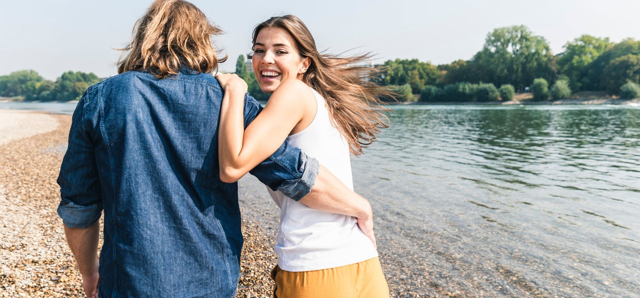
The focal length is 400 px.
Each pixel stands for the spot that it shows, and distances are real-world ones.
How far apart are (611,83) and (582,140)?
5773cm

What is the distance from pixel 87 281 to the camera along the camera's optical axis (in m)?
1.91

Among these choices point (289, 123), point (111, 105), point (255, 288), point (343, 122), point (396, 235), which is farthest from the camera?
point (396, 235)

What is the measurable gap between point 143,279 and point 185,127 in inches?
23.2

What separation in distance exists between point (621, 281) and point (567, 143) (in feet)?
67.2

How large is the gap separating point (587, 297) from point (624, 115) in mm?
48419

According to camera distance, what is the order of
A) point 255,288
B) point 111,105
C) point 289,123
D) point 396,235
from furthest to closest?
point 396,235, point 255,288, point 289,123, point 111,105

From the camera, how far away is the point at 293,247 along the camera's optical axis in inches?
69.9

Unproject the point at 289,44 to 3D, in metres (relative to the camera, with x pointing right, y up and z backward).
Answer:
(-0.17, 0.58, -2.26)

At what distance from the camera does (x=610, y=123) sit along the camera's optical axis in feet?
118

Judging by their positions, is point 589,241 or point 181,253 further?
point 589,241

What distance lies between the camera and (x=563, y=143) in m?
24.0

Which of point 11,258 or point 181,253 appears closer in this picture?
point 181,253

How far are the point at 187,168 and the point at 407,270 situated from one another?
531cm

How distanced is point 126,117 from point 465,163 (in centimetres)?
1721

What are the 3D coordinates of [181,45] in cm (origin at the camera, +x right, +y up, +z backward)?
(-56, 42, -164)

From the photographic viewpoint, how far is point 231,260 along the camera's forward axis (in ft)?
5.68

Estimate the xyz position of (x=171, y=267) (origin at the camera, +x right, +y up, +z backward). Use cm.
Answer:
(-57, -45, -154)

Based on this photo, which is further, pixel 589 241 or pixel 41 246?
pixel 589 241

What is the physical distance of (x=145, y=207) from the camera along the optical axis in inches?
57.7

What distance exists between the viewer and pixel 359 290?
5.89 ft

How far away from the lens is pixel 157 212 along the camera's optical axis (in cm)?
149

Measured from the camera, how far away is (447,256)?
689 centimetres
